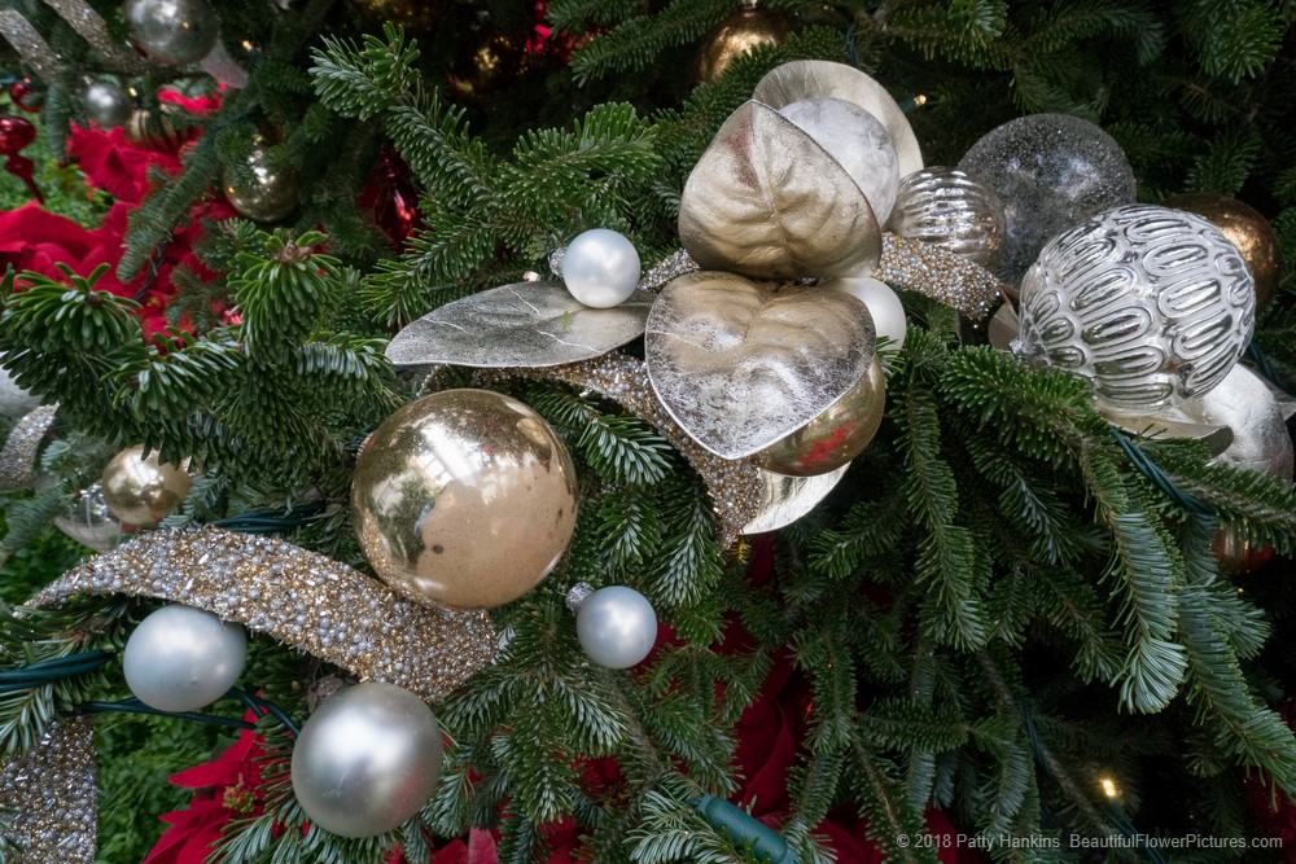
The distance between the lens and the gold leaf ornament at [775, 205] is 479 mm.
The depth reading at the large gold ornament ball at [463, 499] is 413 mm.
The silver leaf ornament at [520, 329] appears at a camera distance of 481 mm.
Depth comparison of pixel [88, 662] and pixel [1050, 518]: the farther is pixel [1050, 518].
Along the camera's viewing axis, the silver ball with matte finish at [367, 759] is 396 mm out.
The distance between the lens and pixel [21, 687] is 387 mm.
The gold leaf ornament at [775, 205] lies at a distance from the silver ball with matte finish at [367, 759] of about 313 mm.
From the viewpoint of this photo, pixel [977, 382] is 559 mm away.
